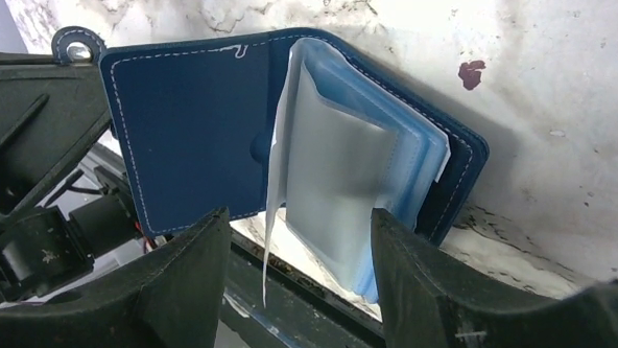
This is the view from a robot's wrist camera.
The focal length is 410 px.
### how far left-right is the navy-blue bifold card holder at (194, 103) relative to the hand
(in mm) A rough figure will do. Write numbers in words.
Left by thirty-nine millimetres.

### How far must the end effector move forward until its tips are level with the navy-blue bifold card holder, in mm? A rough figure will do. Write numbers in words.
Thirty-five millimetres.

